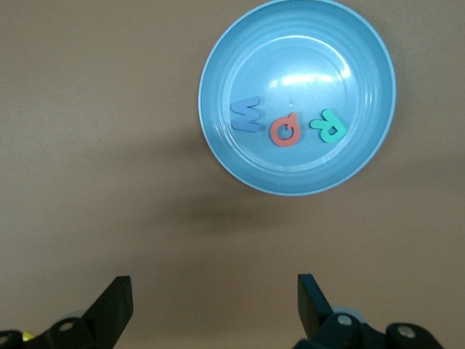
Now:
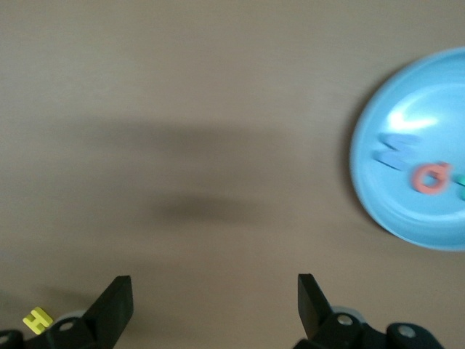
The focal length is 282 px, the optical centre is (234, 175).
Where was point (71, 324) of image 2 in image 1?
on the gripper
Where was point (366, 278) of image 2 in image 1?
[272, 237]
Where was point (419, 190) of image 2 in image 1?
[279, 145]
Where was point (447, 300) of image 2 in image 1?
[352, 236]
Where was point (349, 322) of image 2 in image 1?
on the gripper
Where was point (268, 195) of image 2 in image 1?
[161, 191]
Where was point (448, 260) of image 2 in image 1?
[337, 199]
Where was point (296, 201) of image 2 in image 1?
[185, 188]
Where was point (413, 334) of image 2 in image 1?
on the gripper
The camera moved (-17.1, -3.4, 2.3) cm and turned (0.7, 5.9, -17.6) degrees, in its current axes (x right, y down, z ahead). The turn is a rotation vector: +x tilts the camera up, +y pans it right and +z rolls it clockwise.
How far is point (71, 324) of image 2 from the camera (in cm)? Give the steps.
In image 1: it moves with the camera, so can't triangulate
Estimated depth ≈ 10.3 cm
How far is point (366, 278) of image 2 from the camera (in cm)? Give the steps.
In image 1: (272, 237)
Lens distortion: small
With the camera's turn undone = (272, 237) rotated by (-0.7, -5.9, 17.6) degrees = (222, 244)
Shift in x = 222 - 366 = -144 px
Pixels from centre = 222 - 234 = -12 px
Depth = (focal length × move right - pixels from centre × move ahead) / shift = (282 × (-17.1) - (-12) × 2.3) / (-144) = (-4822.2 - (-27.6)) / (-144) = -4794.6 / (-144) = 33.3 cm
